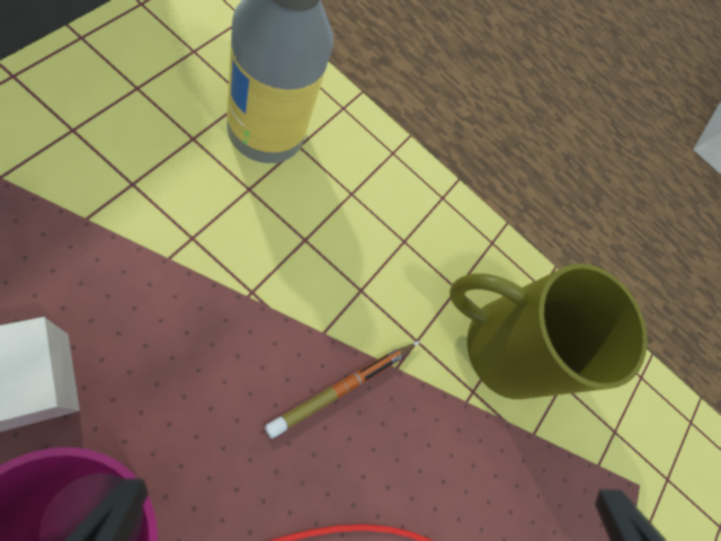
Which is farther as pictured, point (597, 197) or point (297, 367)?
point (597, 197)

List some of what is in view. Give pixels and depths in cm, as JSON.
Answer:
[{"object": "mug", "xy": [575, 325], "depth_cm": 34.0}, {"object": "bottle", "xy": [275, 74], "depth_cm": 26.2}, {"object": "cup", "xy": [61, 494], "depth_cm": 25.1}, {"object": "pencil", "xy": [337, 391], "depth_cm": 30.3}, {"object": "block", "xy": [35, 373], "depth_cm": 23.0}]

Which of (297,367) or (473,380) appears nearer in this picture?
(297,367)

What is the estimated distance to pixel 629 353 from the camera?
292 mm

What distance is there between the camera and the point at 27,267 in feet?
0.927

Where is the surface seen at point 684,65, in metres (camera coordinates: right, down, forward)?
(1.366, -0.862, 2.066)

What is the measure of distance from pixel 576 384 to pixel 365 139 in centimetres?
22.7

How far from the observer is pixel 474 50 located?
1747mm

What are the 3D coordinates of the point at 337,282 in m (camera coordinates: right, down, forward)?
(-0.016, 0.008, 0.334)

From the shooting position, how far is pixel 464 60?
1.717m

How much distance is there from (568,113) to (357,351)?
1.757 m

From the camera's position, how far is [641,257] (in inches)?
65.42

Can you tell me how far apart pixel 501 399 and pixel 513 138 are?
1.492 metres

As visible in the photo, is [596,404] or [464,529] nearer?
[464,529]

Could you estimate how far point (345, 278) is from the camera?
1.104 feet

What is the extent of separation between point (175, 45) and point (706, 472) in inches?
19.96

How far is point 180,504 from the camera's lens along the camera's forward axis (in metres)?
0.268

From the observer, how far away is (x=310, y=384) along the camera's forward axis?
30.7 cm
